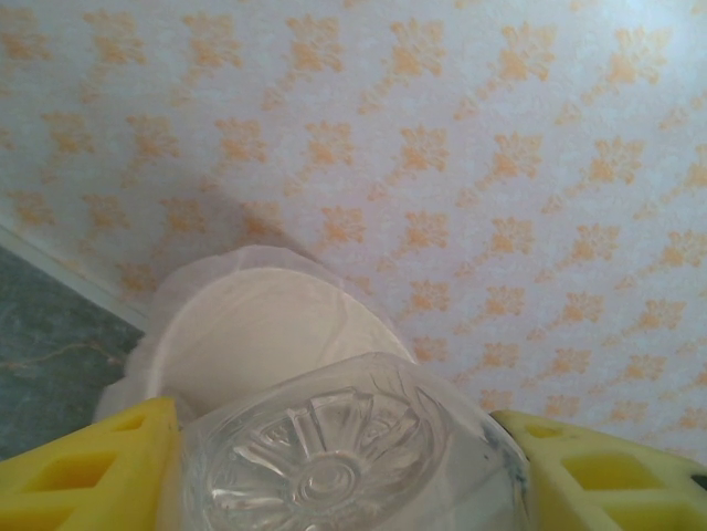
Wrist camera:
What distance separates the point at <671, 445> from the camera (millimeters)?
657 mm
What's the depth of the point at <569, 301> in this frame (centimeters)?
52.6 cm
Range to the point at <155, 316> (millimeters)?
256 mm
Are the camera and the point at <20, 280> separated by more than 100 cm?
no
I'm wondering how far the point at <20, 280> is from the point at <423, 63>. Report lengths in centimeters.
50.2 cm
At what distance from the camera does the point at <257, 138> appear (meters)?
0.448 m
